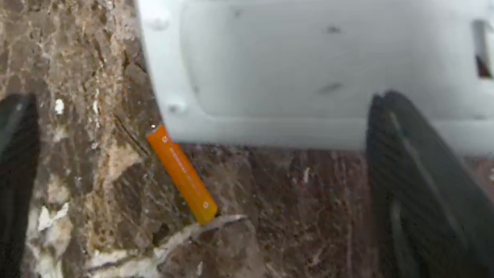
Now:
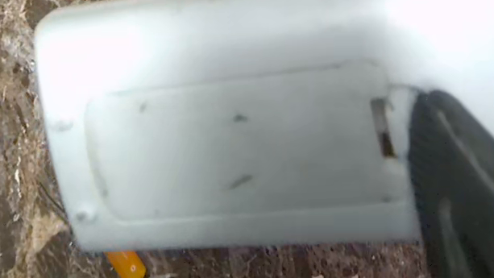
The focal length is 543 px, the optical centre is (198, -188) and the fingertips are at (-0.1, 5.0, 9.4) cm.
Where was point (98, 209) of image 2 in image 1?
[190, 104]
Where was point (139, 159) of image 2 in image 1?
[231, 61]
